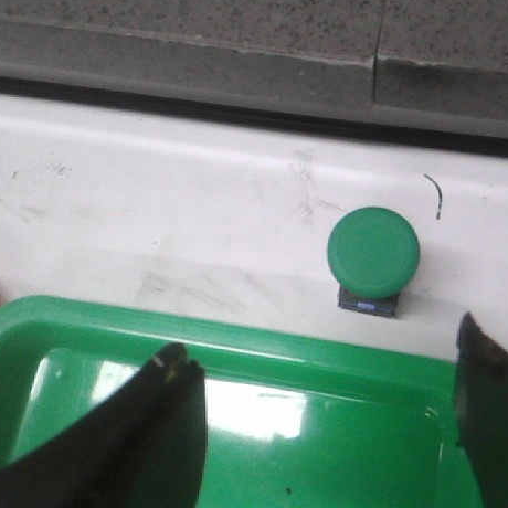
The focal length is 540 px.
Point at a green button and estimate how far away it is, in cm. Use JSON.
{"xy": [374, 247], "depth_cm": 22.0}
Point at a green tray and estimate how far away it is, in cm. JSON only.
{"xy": [323, 424], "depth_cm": 27.1}
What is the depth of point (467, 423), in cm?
10.6
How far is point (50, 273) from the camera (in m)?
0.304
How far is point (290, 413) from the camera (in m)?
0.274
